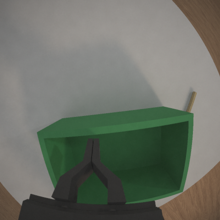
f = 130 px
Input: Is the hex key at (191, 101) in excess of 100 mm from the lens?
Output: yes
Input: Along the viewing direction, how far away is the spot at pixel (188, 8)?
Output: 774 mm
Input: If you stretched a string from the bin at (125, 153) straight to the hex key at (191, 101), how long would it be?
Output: 157 mm
